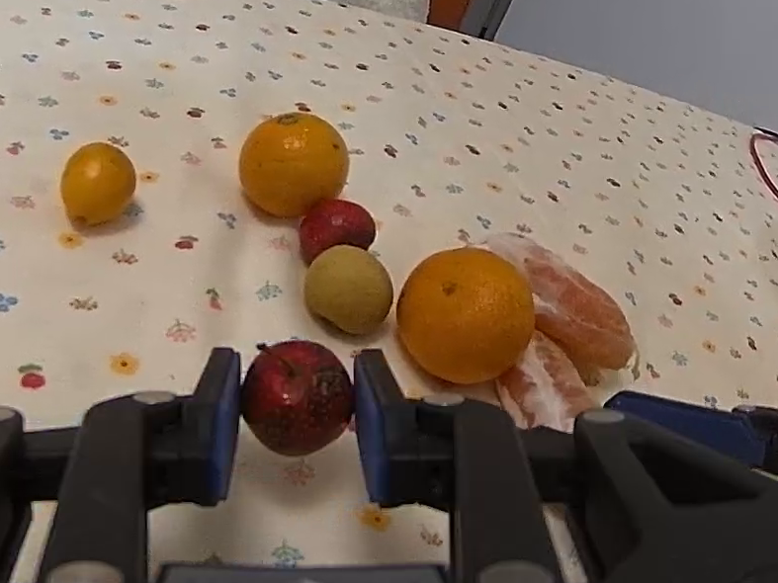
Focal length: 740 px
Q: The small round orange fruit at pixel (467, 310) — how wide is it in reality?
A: around 4 cm
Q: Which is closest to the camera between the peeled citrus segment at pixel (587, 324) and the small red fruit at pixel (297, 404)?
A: the small red fruit
